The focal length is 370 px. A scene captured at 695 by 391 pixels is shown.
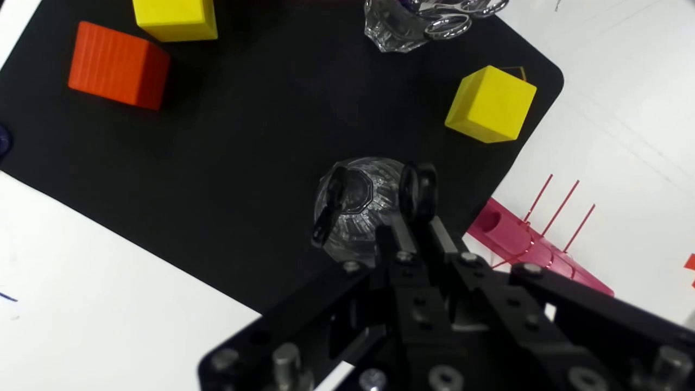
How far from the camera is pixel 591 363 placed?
0.07 m

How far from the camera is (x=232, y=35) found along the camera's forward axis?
332mm

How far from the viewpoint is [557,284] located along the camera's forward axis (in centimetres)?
11.5

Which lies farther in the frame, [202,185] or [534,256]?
[534,256]

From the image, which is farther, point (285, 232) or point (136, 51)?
point (285, 232)

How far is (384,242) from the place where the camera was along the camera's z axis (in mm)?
147

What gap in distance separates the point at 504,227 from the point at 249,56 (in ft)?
0.96

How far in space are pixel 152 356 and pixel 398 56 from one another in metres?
0.38

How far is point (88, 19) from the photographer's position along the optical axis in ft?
1.04

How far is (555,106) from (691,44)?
161mm

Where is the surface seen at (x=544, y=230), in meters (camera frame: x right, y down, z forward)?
(0.217, 0.038, 0.399)

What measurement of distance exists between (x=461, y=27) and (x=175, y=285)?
32.9 cm

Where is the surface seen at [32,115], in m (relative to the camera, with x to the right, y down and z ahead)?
(-0.269, -0.069, 0.323)

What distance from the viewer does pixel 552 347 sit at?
0.258 ft

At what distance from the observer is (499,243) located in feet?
1.21

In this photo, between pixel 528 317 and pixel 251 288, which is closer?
pixel 528 317

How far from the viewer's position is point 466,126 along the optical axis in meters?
0.34

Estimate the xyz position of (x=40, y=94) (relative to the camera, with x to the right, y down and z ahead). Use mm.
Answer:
(-260, -87, 321)

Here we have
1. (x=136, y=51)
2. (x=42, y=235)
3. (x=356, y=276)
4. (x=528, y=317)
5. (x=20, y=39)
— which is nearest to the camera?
(x=528, y=317)

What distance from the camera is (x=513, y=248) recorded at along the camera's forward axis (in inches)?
14.57

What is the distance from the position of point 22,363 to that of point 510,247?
48.4cm

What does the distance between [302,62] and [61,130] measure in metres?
0.22

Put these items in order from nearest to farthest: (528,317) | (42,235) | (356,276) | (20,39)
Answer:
(528,317), (356,276), (20,39), (42,235)
